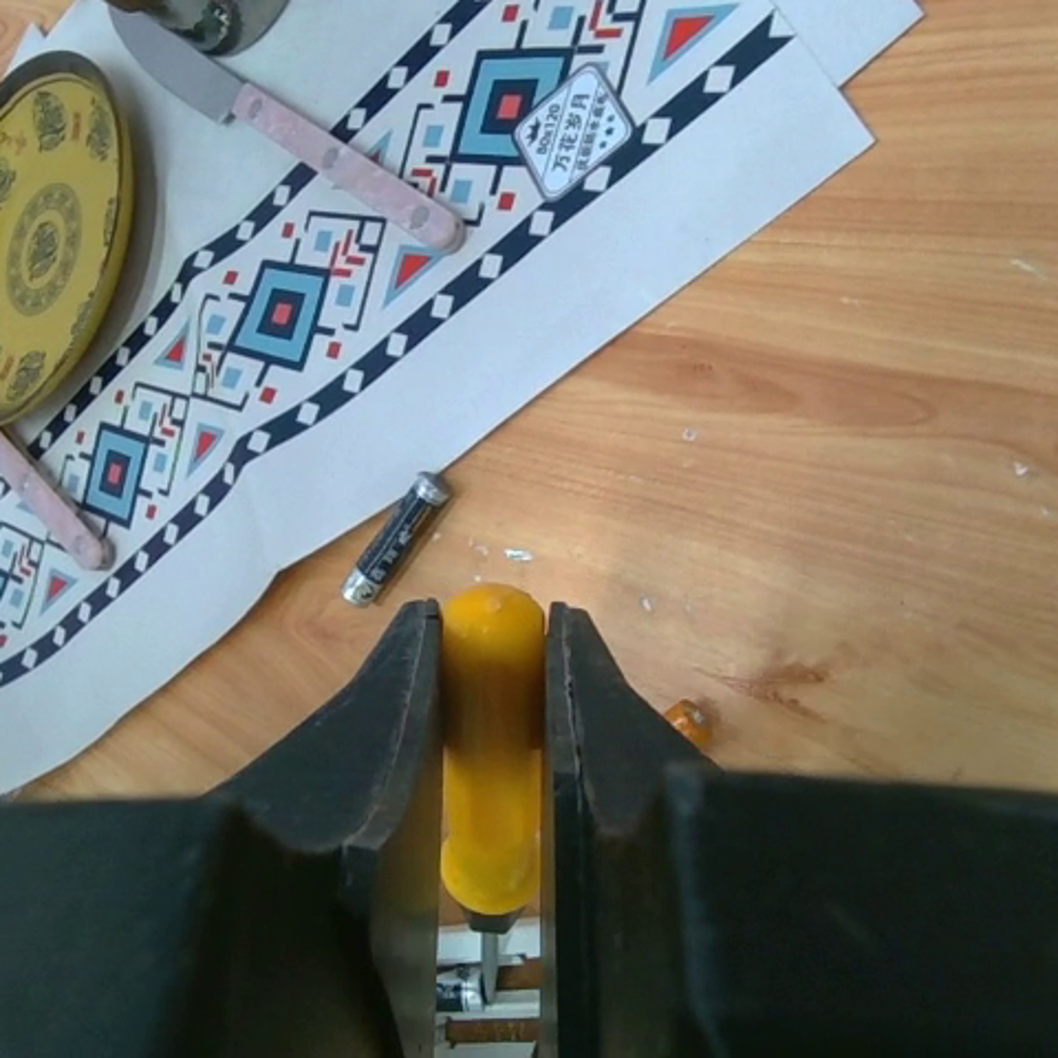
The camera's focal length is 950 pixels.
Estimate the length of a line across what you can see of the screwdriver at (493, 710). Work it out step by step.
Real span ≈ 4.9 cm
Edge pixels: (493, 585), (493, 915)
Span in the image = 915 - 585 = 330 px
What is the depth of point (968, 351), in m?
0.186
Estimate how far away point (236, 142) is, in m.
0.327
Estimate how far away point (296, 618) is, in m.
0.285
